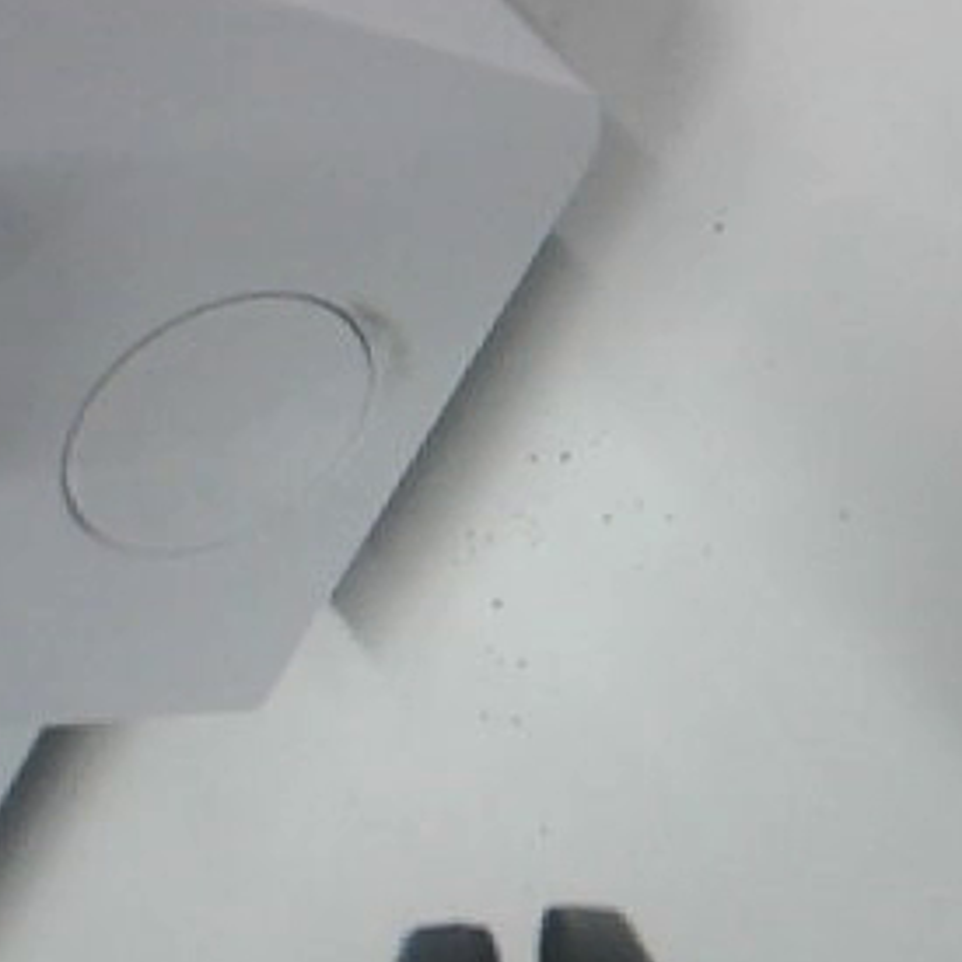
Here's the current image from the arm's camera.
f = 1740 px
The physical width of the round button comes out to 3.4 centimeters.
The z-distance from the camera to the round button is 17.7 centimeters.
